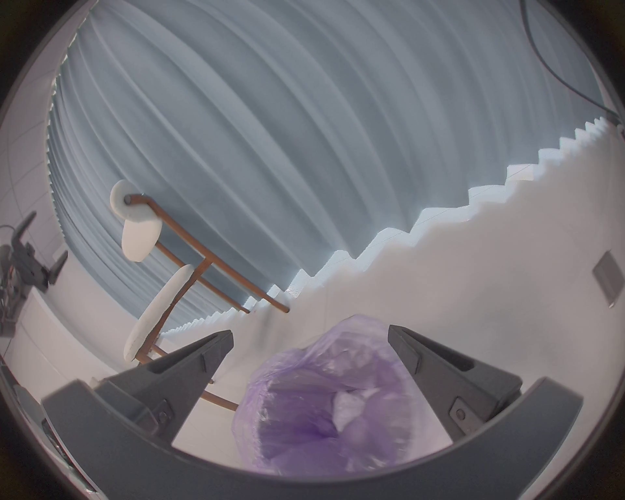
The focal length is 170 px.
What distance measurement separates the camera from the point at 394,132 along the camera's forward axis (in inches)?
15.30

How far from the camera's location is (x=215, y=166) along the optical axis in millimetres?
450

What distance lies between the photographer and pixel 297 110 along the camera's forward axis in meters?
0.38

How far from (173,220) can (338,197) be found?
538mm

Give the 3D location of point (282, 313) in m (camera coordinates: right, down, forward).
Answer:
(-0.125, 0.278, 0.701)

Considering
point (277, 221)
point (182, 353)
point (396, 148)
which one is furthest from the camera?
point (277, 221)

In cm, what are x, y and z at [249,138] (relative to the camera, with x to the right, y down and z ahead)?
(-19.0, -34.0, 44.2)

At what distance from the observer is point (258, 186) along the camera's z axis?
512 mm

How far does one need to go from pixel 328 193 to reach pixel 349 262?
294mm

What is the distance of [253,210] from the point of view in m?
0.53

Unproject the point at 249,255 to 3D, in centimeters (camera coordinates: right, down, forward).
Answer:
(-25.7, 2.3, 66.9)

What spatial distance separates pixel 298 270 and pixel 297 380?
0.59 meters

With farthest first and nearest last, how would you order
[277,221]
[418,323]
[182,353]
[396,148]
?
[277,221] → [396,148] → [418,323] → [182,353]

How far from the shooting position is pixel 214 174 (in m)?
0.46

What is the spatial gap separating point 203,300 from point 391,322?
1.13m

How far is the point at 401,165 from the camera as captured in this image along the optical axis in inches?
17.22

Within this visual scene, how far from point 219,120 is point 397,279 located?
73.7 cm

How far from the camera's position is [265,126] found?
36.4 centimetres

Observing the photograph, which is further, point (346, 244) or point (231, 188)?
point (346, 244)

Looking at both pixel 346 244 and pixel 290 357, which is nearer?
pixel 290 357

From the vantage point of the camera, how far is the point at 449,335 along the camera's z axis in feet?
0.93

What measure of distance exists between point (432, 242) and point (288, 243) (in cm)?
50.2

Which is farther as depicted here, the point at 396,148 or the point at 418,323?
the point at 396,148
